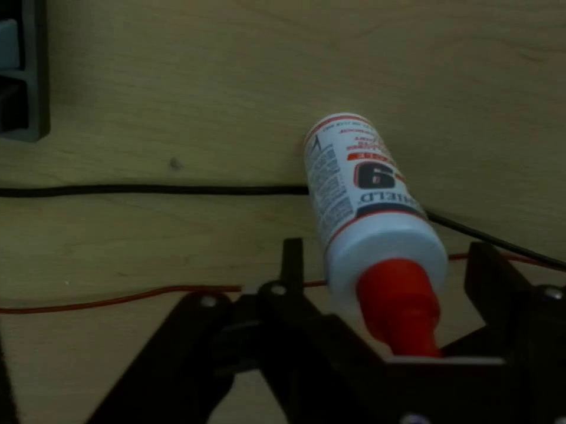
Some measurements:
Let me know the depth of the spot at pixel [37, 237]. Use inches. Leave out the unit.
9.9

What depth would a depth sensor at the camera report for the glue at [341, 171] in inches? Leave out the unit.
6.7

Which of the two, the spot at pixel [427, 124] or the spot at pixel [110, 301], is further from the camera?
spot at pixel [110, 301]

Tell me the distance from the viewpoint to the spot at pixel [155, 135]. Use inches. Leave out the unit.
8.7

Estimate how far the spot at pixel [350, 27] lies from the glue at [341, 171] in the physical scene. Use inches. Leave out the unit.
2.8

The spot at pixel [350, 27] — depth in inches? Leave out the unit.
7.7

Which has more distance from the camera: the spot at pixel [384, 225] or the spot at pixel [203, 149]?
spot at pixel [203, 149]

